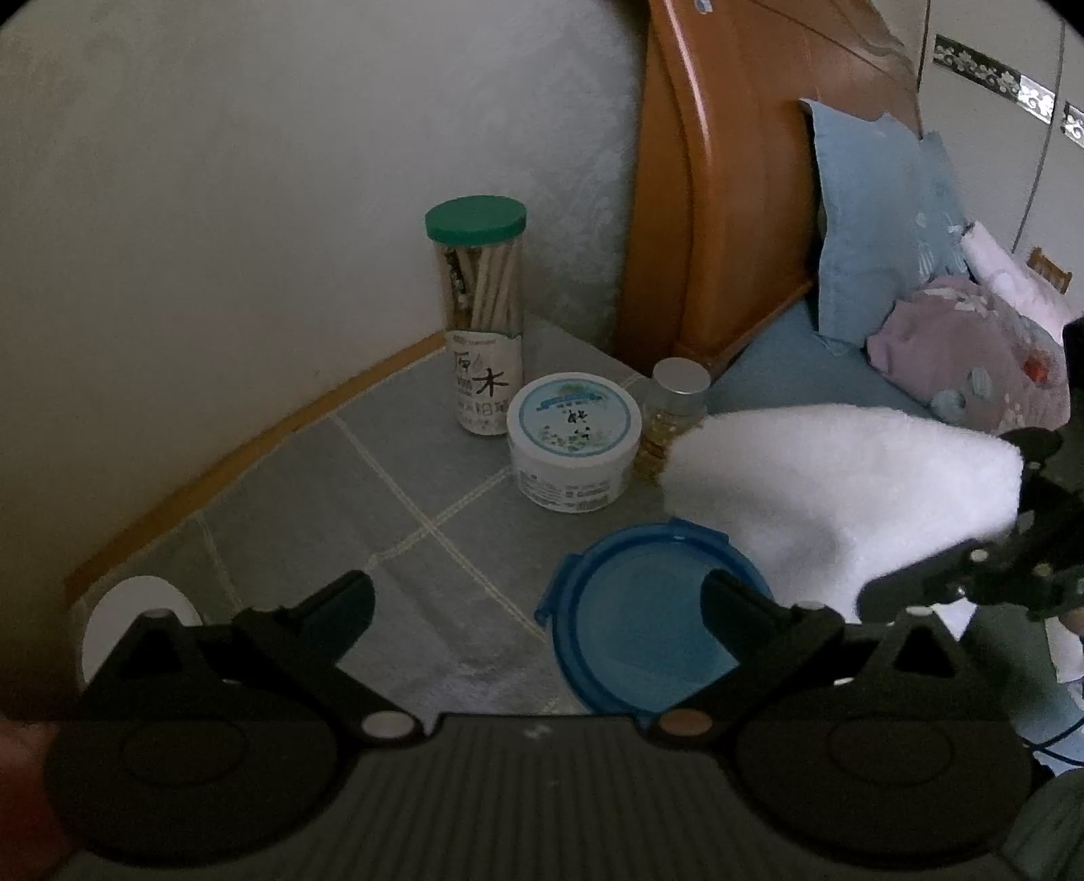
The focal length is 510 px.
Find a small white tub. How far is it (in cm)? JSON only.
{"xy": [574, 426], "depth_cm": 34.0}
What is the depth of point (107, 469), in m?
0.30
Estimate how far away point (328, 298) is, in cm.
39.2
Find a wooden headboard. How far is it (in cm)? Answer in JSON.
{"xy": [724, 209], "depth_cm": 42.3}
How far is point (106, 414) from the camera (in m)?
0.28
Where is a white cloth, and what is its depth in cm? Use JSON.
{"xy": [833, 497], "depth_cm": 15.4}
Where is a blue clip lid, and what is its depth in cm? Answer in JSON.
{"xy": [634, 646], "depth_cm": 13.5}
